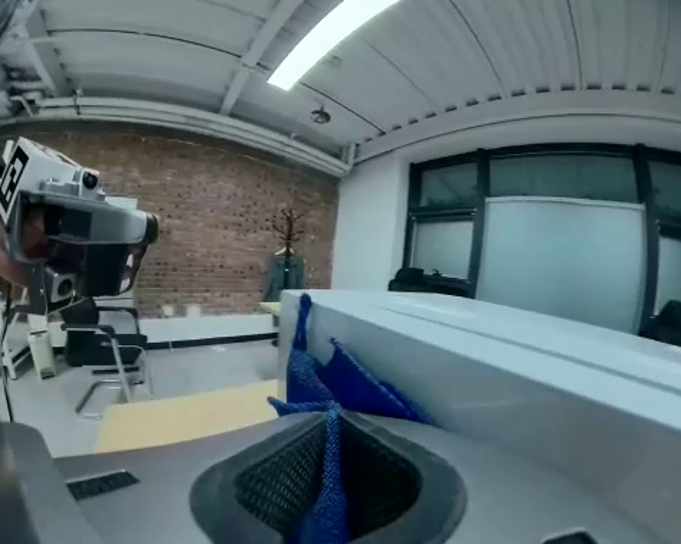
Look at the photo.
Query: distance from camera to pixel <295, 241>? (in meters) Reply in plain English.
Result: I'd estimate 3.07 m.
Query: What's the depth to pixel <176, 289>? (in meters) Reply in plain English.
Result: 2.13 m, roughly.
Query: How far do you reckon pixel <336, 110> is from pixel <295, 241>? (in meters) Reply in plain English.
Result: They're about 1.75 m apart.
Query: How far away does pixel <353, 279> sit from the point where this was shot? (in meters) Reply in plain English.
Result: 3.14 m from the camera.
